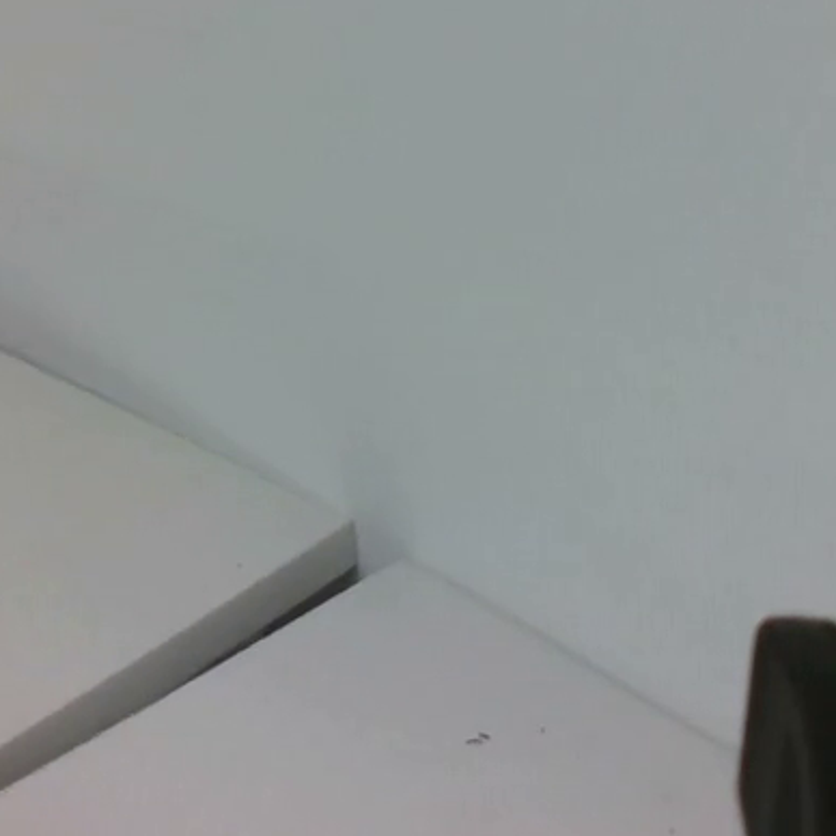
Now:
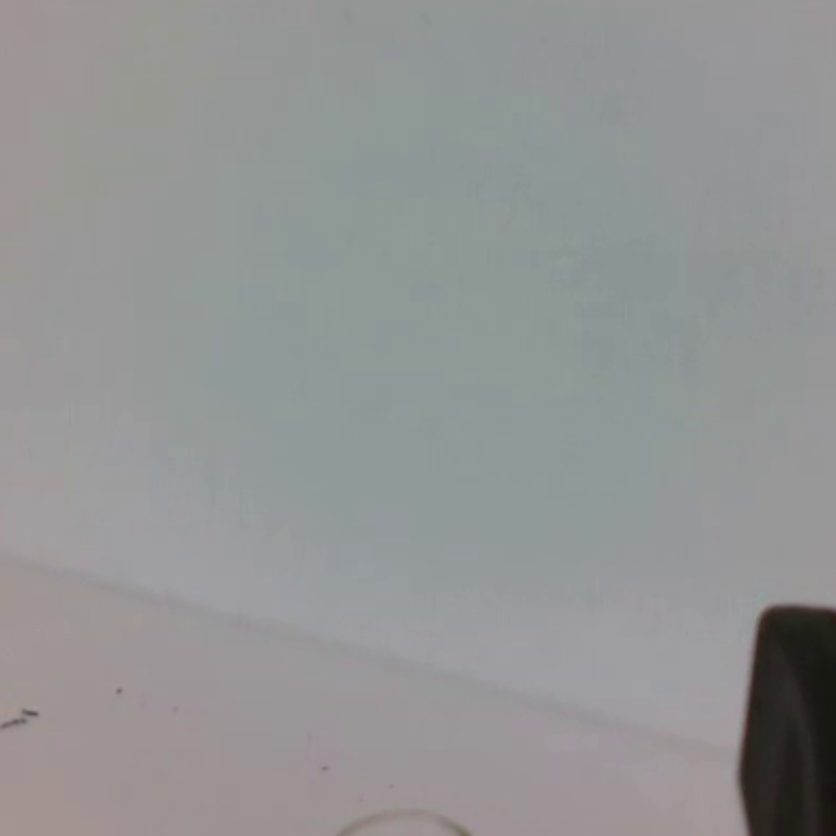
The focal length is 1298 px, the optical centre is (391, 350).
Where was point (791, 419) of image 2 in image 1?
out of view
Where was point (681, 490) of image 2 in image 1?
out of view
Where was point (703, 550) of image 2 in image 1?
out of view
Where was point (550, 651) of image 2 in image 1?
out of view
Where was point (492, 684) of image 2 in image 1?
out of view
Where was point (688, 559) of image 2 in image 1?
out of view
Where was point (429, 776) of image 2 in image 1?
out of view
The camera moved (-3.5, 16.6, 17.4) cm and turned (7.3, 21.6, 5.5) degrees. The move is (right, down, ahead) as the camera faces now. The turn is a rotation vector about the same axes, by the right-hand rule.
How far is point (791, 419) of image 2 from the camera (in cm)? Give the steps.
In image 1: out of view, so can't triangulate
Depth by eye ≈ 37.7 cm
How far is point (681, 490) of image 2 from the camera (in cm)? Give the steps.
In image 1: out of view, so can't triangulate
Depth by eye ≈ 40.0 cm
